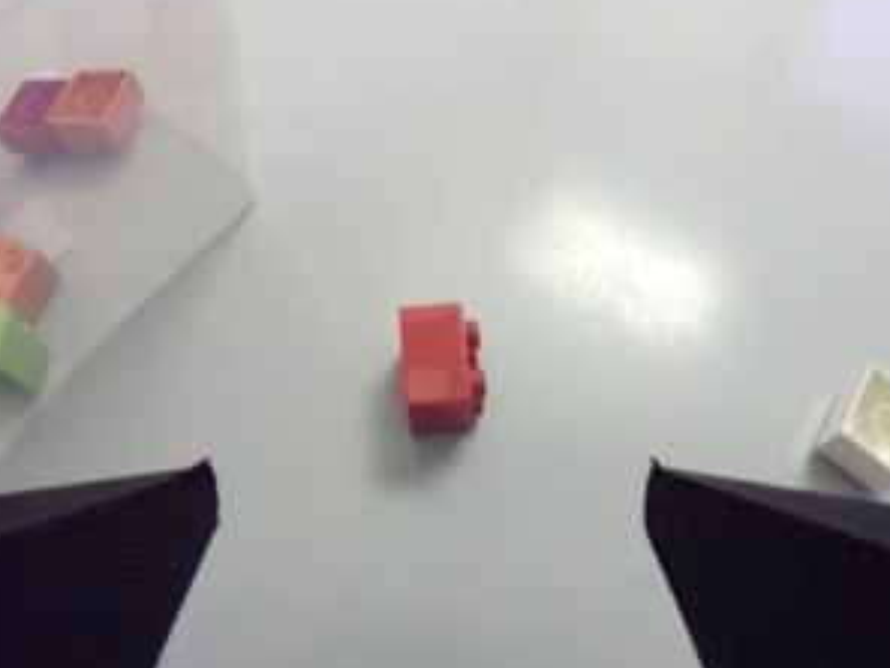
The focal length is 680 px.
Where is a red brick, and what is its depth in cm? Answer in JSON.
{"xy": [440, 371], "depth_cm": 19.5}
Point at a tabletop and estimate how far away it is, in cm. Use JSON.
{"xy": [702, 61], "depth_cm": 29.7}
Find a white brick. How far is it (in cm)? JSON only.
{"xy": [873, 428], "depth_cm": 19.3}
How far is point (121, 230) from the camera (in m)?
0.20
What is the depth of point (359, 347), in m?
0.23
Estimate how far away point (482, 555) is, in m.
0.20
